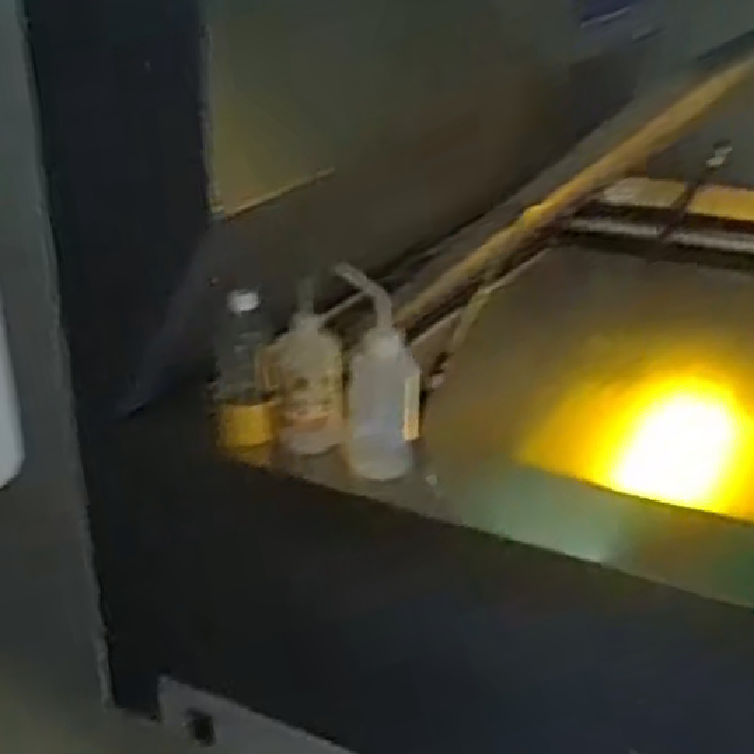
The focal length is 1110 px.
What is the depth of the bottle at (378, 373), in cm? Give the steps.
Endpoints: (364, 273), (374, 482)
Physical size ≈ 24.6 cm
Size in pixels = √((374 − 364)² + (482 − 273)²) = 209 px
Distance from the camera = focal length × physical size ÷ size in pixels = 1110 × 24.6 ÷ 209 = 130.7 cm
